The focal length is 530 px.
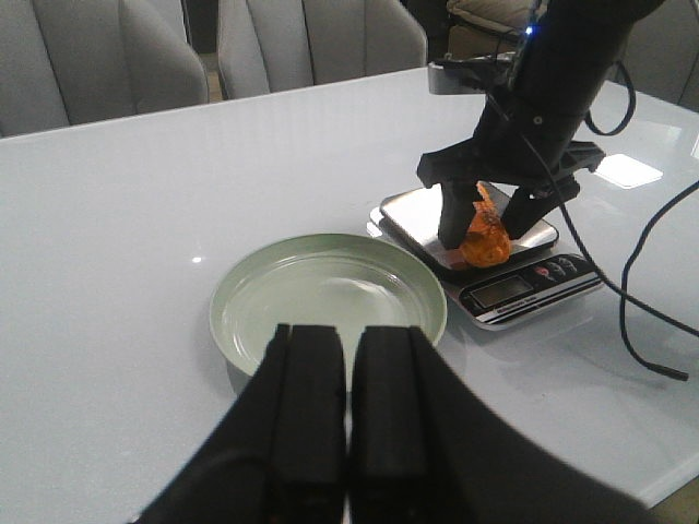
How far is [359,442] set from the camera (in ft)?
0.27

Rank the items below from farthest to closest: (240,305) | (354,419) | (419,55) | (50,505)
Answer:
(419,55)
(240,305)
(50,505)
(354,419)

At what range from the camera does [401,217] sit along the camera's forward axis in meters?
0.54

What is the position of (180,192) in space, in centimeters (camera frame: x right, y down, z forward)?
(-21.2, -5.6, 67.2)

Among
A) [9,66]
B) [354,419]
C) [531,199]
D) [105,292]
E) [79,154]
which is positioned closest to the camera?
[354,419]

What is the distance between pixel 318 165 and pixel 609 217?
0.37 metres

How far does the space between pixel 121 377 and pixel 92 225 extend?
248mm

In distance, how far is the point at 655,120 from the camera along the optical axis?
848mm

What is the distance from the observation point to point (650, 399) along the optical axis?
16.01 inches

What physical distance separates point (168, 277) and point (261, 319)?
12.6cm

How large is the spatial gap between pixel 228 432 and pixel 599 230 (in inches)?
23.36

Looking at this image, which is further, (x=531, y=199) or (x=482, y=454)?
(x=531, y=199)

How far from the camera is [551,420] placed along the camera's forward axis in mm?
392

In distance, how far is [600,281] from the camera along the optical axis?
19.02 inches

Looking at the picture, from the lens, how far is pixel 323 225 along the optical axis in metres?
0.60

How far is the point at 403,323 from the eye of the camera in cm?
46.1

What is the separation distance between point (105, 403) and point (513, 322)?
0.33m

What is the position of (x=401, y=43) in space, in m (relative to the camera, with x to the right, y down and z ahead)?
(0.118, -0.450, 1.243)

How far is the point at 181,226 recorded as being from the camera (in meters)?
0.61

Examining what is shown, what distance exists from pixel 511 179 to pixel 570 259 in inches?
5.82

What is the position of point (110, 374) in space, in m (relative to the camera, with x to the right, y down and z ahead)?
(-0.190, 0.109, 0.428)

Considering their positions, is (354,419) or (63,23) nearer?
(354,419)

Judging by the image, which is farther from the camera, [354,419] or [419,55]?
[419,55]
